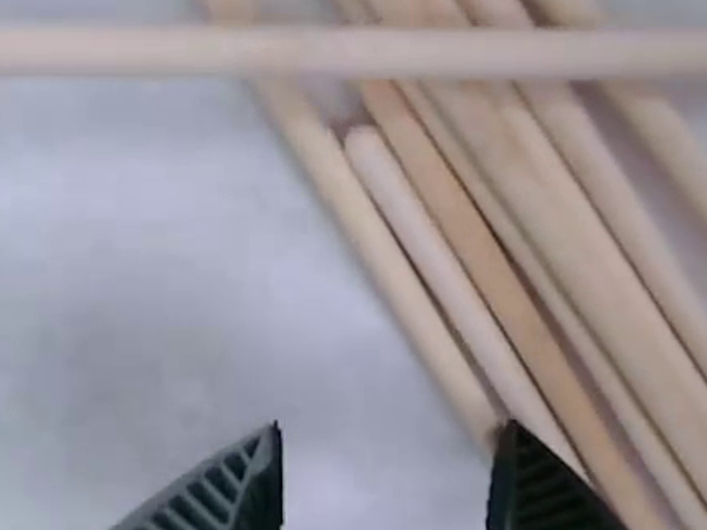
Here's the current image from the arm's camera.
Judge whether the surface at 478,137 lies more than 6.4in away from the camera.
No
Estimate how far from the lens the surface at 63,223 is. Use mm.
About 107mm
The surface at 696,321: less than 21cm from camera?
Yes
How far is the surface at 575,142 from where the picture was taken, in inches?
About 4.1in
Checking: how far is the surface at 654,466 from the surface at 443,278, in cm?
About 5.5cm
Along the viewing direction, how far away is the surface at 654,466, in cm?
About 13.1cm
